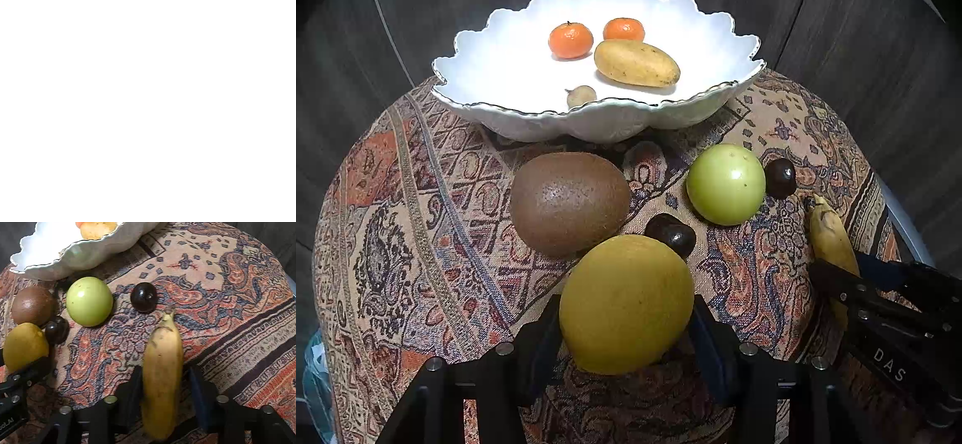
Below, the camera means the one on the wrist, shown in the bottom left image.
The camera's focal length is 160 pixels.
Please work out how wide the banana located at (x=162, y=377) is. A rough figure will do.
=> Approximately 3 cm.
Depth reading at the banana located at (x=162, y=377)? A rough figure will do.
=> The depth is 10 cm.
